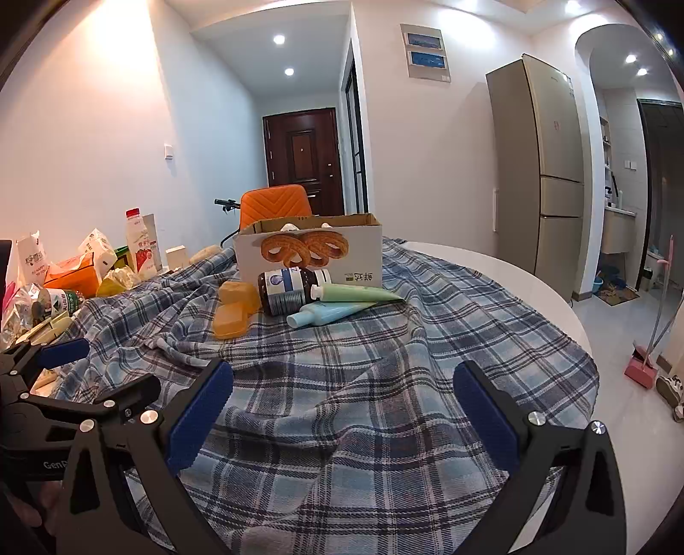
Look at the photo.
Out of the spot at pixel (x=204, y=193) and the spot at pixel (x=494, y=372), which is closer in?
the spot at pixel (x=494, y=372)

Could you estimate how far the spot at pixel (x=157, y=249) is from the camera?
62.8 cm

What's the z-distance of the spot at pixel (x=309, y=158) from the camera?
391.1 cm

